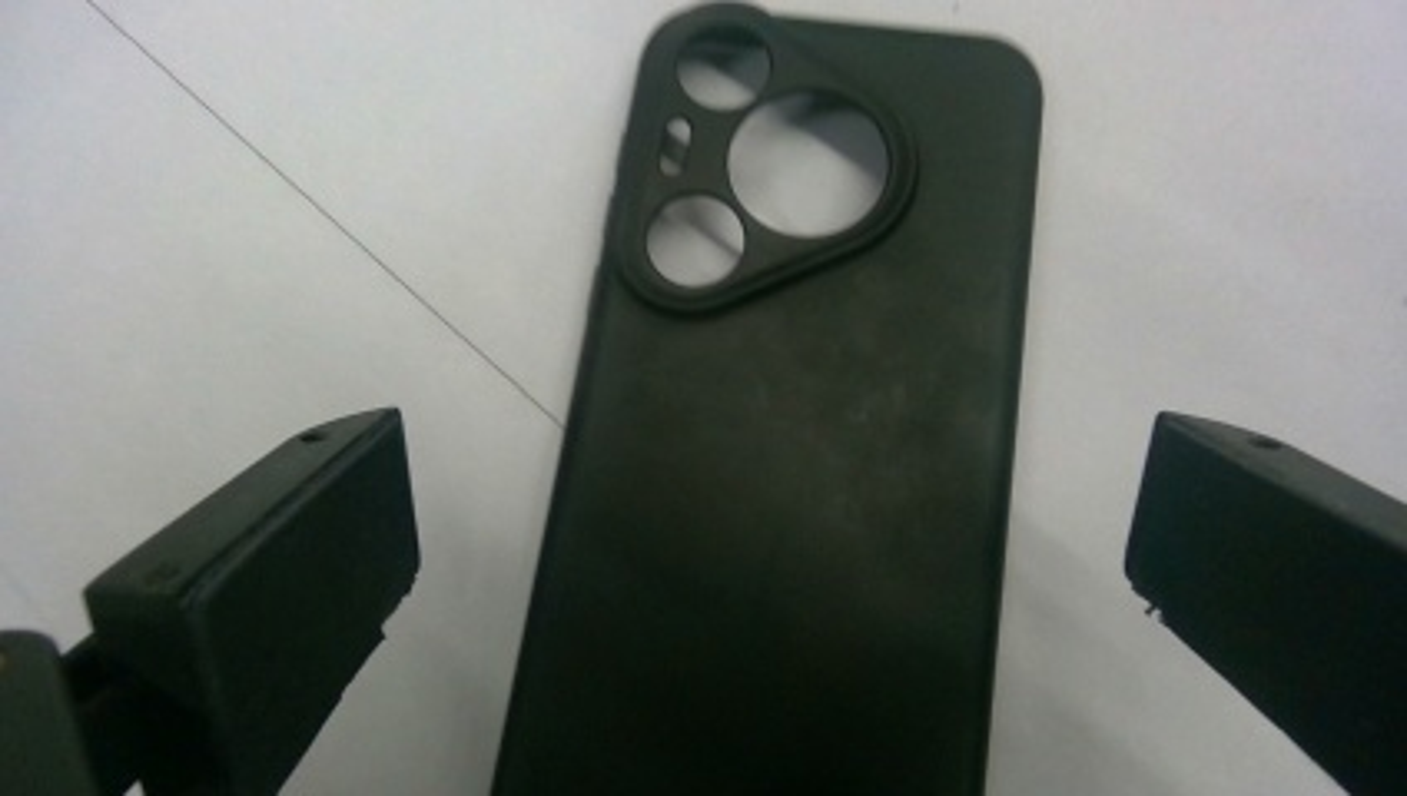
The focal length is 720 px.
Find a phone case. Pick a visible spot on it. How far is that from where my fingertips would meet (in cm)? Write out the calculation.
Where the fingertips would meet: at (759, 439), depth ≈ 11.2 cm
Phone case: at (798, 462), depth ≈ 12.5 cm
Forward = object depth - fingertip depth = 12.5 - 11.2 = 1.3 cm
Right of the fingertips ≈ 0.8 cm
Down from the fingertips ≈ 0.5 cm
Total distance = sqrt(forward^2 + right^2 + down^2) = sqrt(1.3^2 + 0.8^2 + 0.5^2) = 1.6 cm
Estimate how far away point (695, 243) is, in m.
0.140
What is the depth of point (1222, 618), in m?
0.077
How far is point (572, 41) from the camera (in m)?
0.151
